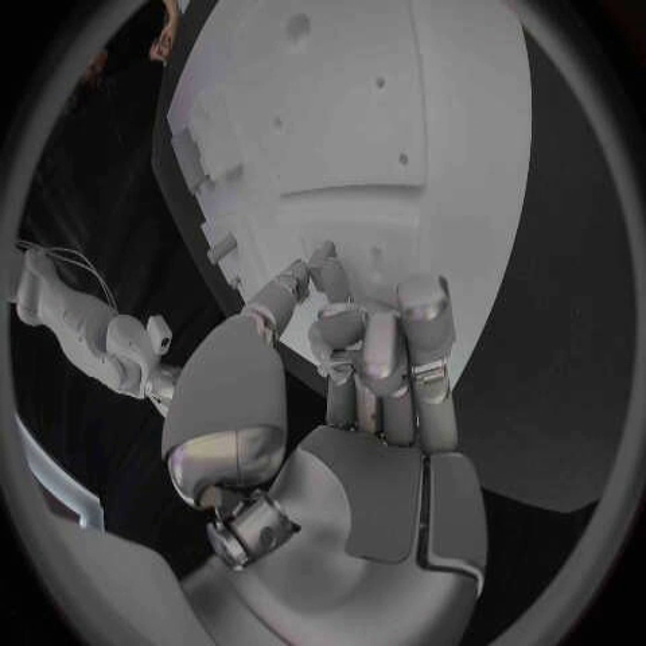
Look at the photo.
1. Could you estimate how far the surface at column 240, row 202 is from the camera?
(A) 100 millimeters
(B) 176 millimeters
(B)
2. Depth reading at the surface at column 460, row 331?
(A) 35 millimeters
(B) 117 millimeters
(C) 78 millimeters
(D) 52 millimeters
(B)
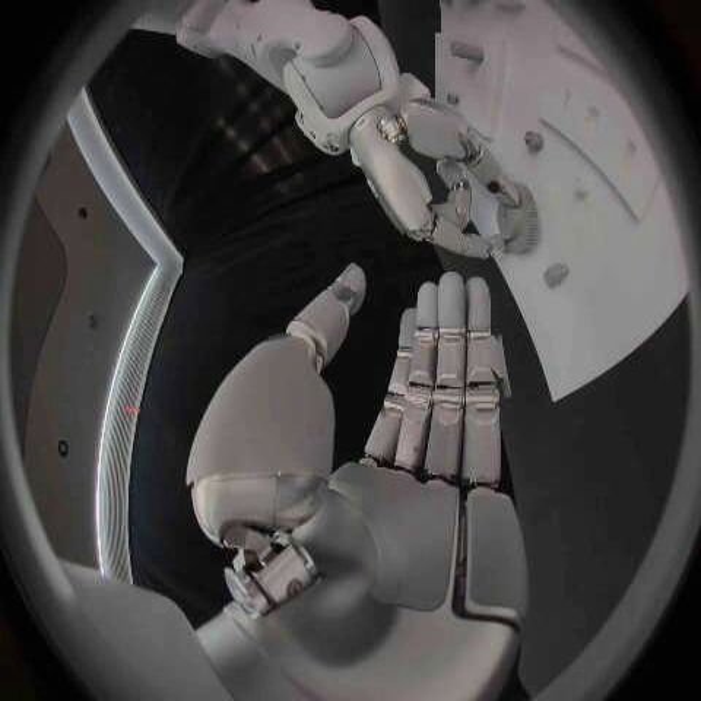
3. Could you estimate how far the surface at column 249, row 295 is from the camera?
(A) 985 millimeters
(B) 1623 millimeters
(A)
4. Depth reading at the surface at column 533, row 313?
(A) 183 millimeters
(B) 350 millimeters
(A)
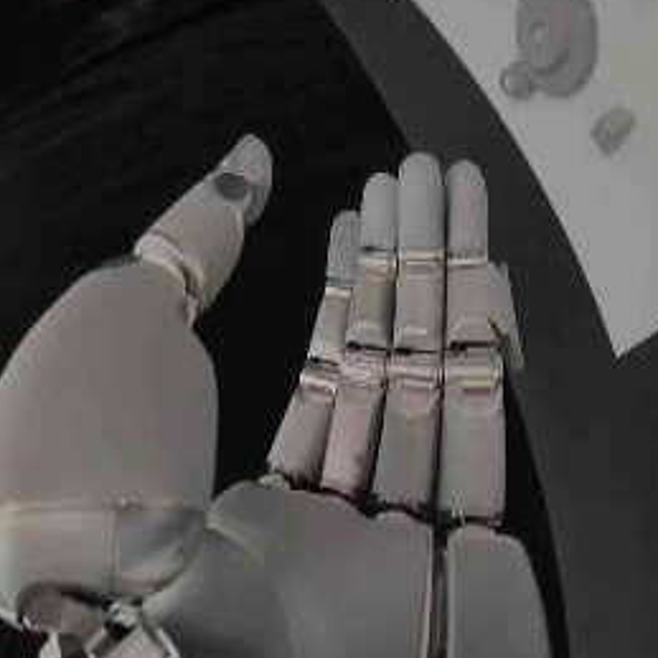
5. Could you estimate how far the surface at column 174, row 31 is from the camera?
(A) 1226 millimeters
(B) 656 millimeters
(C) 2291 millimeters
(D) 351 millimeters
(A)
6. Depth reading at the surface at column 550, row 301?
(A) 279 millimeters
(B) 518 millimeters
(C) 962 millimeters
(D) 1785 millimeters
(A)
